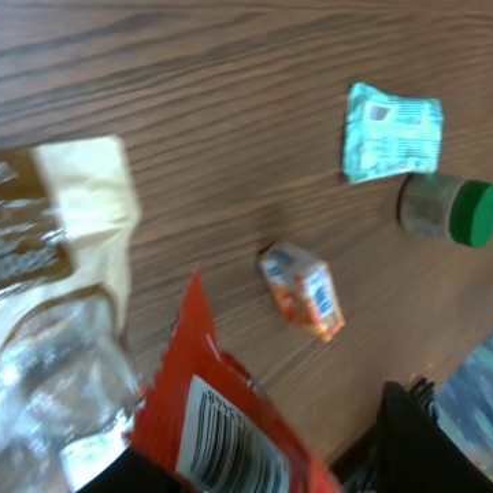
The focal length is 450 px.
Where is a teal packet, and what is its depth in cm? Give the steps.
Pixel: (393, 123)
Opposite edges: (390, 175), (397, 96)
Apparent size = √((397 − 390)² + (175 − 96)²) = 79 px
True size ≈ 6.9 cm
Distance from the camera = focal length × true size ÷ apparent size = 450 × 6.9 ÷ 79 = 39.3 cm
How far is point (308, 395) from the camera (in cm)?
45.7
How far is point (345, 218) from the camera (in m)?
0.416
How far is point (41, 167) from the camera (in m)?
0.215
